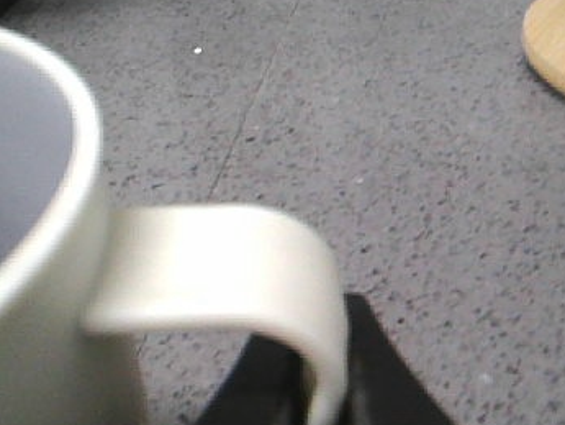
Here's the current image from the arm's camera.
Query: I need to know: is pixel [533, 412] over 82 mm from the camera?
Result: Yes.
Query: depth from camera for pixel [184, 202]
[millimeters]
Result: 274 mm.
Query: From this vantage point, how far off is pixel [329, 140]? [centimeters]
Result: 30 cm.
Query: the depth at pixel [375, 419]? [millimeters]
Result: 83 mm.
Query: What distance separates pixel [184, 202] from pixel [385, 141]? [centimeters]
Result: 8 cm.
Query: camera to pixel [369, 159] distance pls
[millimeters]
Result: 293 mm.
